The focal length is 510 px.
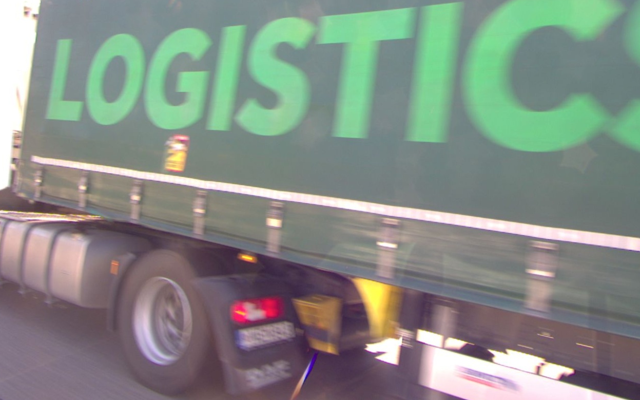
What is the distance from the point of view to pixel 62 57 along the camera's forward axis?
4694mm

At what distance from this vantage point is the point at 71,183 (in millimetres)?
4430

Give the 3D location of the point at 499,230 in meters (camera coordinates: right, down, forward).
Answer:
(0.80, 0.13, 2.17)

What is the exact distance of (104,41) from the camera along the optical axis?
430 centimetres

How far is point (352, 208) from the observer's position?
2.73 m

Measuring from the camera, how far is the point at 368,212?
105 inches

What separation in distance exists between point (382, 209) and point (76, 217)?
12.0 ft

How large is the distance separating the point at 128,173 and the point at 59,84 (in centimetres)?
137

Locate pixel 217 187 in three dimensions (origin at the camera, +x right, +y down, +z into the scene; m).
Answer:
(-0.65, -0.07, 3.38)

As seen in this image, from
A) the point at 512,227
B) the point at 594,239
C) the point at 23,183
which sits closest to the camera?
the point at 594,239

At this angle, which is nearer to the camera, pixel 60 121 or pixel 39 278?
pixel 60 121

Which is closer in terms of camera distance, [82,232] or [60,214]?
[82,232]

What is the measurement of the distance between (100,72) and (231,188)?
1794 millimetres

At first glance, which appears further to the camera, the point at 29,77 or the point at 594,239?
the point at 29,77

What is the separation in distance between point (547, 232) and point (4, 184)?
16.6 feet

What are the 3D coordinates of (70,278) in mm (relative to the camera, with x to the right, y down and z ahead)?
(-2044, 627, 4438)

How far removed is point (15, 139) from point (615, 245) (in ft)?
17.0

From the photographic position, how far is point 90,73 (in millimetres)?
4349

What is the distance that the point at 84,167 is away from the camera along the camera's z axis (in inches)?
170

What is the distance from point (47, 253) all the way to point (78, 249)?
1.94 ft

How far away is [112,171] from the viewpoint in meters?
4.08

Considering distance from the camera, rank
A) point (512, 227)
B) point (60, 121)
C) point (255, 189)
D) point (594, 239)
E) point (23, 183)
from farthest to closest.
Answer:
point (23, 183)
point (60, 121)
point (255, 189)
point (512, 227)
point (594, 239)

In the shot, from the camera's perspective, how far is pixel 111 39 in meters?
4.19
